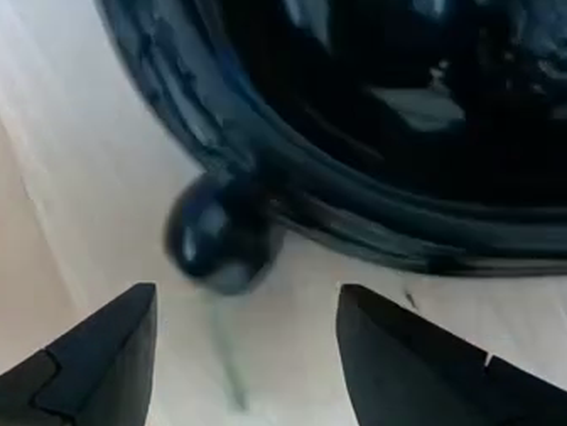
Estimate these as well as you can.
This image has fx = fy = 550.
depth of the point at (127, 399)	3.1 in
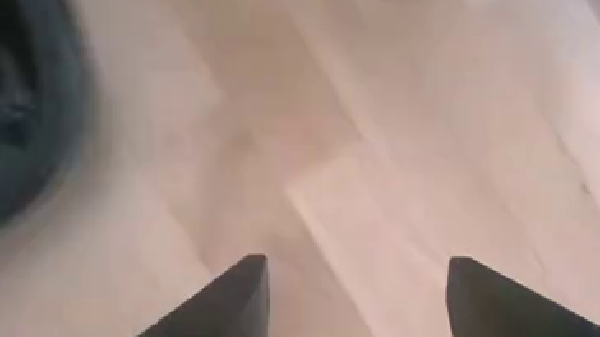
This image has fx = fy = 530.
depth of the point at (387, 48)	10.7 in
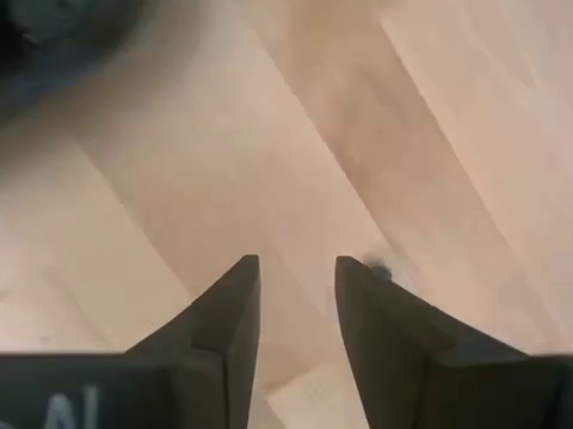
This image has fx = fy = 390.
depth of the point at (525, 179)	7.3 in
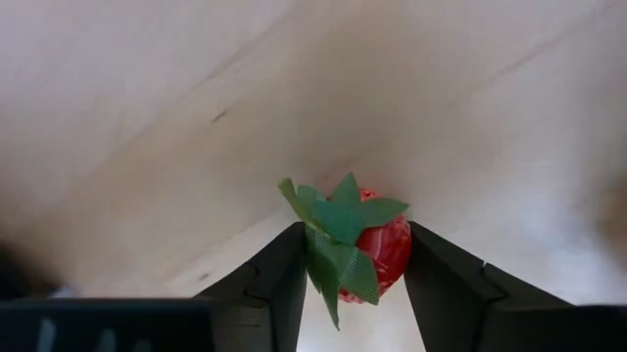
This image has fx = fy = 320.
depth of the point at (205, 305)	1.4 in
